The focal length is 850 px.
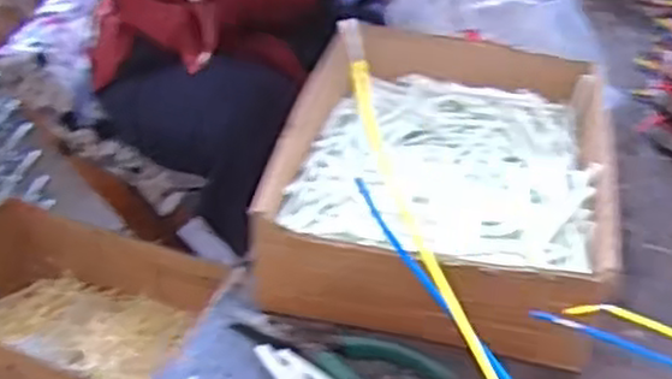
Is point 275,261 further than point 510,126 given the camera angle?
No

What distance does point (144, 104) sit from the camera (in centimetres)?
100.9

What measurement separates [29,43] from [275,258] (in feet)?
2.020

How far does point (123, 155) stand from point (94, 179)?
138mm

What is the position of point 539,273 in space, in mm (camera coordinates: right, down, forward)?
(130, 54, 544)

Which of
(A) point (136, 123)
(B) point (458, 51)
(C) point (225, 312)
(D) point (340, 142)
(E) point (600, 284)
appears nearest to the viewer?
(E) point (600, 284)

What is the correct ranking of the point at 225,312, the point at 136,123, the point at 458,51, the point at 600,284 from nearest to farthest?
the point at 600,284, the point at 225,312, the point at 136,123, the point at 458,51

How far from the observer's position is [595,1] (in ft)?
3.592

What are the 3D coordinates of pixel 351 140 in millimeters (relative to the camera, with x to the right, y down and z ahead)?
(13, -41, 710)

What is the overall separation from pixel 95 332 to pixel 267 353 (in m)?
0.537

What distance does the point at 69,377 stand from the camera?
930 millimetres

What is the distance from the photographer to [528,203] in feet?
2.063

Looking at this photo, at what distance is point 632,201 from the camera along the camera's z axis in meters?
0.729

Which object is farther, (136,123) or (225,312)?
(136,123)

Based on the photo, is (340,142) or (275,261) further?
(340,142)

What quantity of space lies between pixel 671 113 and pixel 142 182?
2.130 feet

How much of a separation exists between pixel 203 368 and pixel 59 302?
59.8 centimetres

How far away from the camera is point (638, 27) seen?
1.044 metres

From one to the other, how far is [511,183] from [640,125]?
0.224 metres

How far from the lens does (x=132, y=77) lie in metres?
1.014

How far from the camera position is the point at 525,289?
0.549 m

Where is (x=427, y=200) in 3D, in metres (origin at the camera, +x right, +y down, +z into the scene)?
(0.065, 0.008, 0.610)

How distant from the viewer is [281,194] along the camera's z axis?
60.7cm
